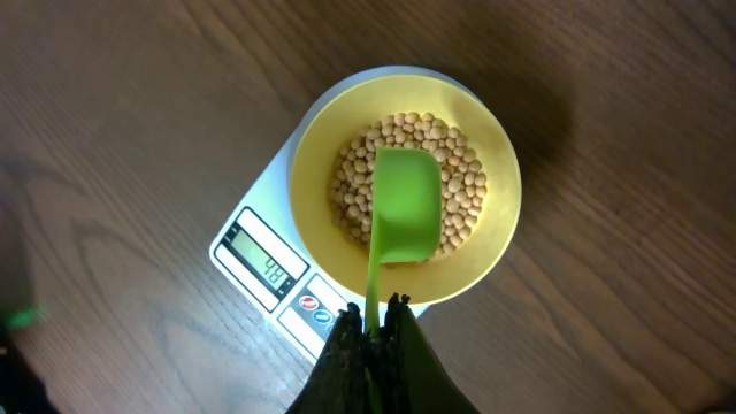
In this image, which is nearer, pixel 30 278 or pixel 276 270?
pixel 276 270

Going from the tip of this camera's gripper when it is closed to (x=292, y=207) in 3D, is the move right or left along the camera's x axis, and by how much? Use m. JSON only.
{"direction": "left", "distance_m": 0.039}

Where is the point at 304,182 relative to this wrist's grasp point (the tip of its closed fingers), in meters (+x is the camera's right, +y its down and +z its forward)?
(-0.034, -0.048, 0.116)

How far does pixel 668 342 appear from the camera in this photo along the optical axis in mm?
241

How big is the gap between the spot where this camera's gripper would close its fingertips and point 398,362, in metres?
0.029

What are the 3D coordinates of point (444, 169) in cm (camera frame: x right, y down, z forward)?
(4.7, -2.1, 21.9)

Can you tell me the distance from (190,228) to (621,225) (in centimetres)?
32.5

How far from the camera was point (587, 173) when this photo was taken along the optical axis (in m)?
0.245

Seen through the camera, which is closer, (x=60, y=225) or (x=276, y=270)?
(x=276, y=270)

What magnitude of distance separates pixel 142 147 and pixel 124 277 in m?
0.119

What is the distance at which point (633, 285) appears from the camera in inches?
9.58

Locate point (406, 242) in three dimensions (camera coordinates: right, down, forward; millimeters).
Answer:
(14, 12, 122)

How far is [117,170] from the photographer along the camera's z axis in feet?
1.080

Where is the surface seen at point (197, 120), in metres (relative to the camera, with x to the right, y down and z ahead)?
(-0.138, -0.070, 0.307)

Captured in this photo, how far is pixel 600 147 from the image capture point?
0.793ft

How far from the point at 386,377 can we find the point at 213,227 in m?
0.277

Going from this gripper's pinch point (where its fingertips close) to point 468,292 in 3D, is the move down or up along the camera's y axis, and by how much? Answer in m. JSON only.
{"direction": "down", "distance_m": 0.028}

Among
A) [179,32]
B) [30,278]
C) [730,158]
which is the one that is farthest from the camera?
[30,278]

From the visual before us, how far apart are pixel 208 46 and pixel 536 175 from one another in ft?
0.886

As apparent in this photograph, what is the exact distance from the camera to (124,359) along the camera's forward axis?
0.343m

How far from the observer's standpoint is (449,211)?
0.222 m

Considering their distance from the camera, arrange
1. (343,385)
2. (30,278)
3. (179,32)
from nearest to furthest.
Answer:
1. (343,385)
2. (179,32)
3. (30,278)

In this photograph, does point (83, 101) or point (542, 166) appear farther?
point (83, 101)

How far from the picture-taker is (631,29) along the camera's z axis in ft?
0.764

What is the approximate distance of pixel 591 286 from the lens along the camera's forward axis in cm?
24.9

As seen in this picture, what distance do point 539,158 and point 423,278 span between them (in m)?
0.118

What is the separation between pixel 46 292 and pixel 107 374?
3.94 inches
